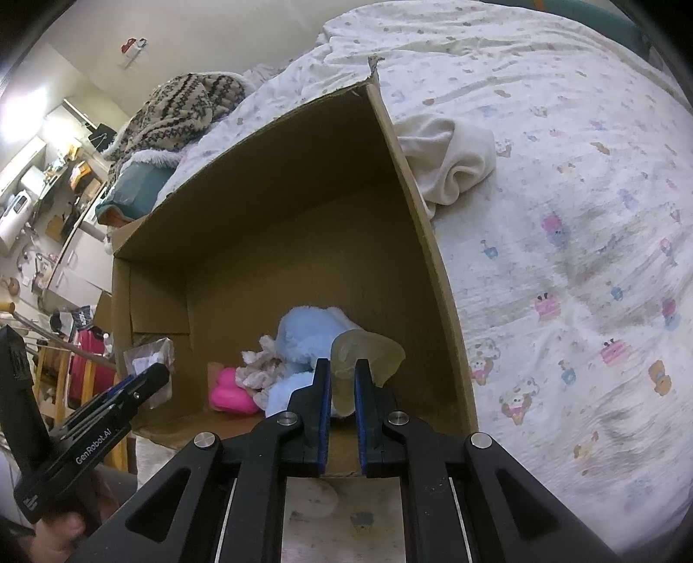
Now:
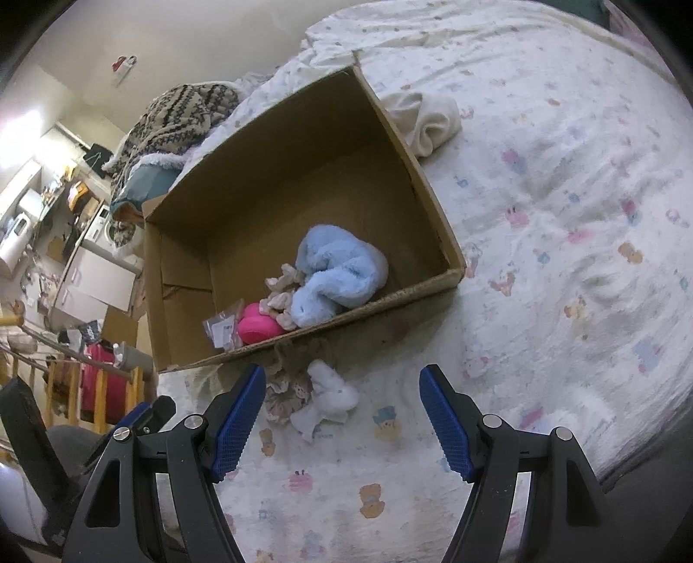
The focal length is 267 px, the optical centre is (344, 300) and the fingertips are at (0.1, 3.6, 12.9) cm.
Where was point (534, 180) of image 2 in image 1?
[575, 261]
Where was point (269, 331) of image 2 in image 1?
[243, 409]
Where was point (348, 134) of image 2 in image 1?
[354, 171]
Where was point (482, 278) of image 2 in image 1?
[494, 389]
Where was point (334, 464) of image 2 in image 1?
[308, 547]
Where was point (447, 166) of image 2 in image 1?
[473, 223]
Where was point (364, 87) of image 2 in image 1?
[378, 117]
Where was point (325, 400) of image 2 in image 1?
[301, 505]
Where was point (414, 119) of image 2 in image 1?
[441, 156]
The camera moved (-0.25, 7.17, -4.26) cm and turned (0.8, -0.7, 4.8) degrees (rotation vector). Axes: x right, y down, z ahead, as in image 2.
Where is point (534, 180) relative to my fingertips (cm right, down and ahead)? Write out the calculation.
Same point in image 1: (575, 261)
Lens distortion: too large to triangulate
Depth ~ 19.0 cm
Right of the camera ~ 18.3 cm
Down from the camera ~ -11.6 cm
Offset = (right, down, depth) - fingertips = (18.3, -11.6, 19.0) - (0.1, 3.6, 12.9) = (18.2, -15.2, 6.1) cm
If I closed now, would that point be between the fingertips? no
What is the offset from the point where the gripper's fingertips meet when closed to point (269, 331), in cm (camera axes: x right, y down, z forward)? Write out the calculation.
Same point in image 1: (243, 409)
Lens distortion: too large to triangulate
Depth ~ 24.6 cm
Right of the camera ~ -7.2 cm
Down from the camera ~ 3.0 cm
Offset = (right, down, depth) - fingertips = (-7.2, 3.0, 24.6) - (0.1, 3.6, 12.9) = (-7.3, -0.6, 11.7) cm
If I closed now, would that point be between the fingertips? no
